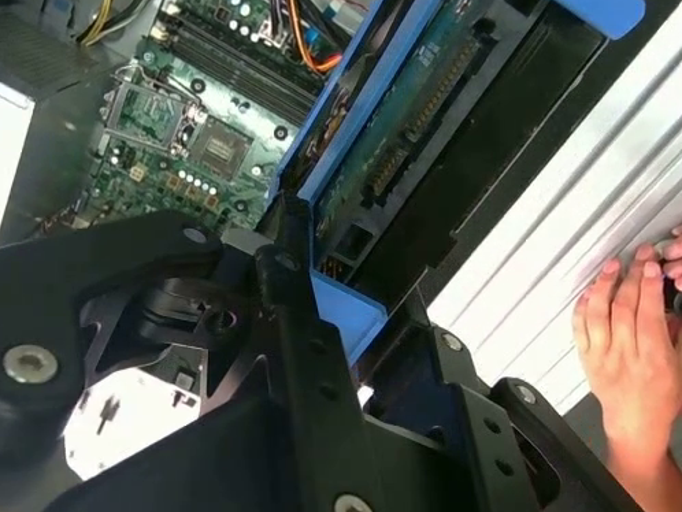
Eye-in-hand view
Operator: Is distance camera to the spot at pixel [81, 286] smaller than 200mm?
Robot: yes
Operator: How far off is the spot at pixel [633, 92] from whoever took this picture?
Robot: 44.7cm
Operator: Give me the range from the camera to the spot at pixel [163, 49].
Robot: 40.7cm
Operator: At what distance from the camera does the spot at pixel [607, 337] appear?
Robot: 51.2cm
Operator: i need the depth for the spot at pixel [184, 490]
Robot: 6.5cm
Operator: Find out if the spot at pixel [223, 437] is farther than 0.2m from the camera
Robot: no
